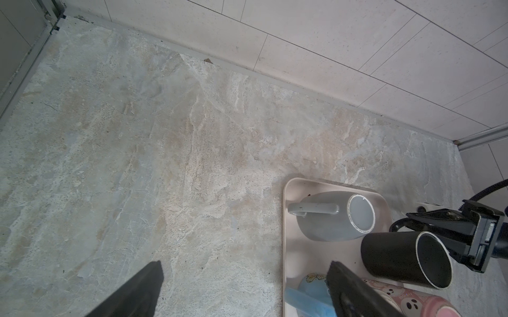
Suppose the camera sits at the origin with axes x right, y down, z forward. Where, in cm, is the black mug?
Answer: [25.7, 13.4, 28.8]
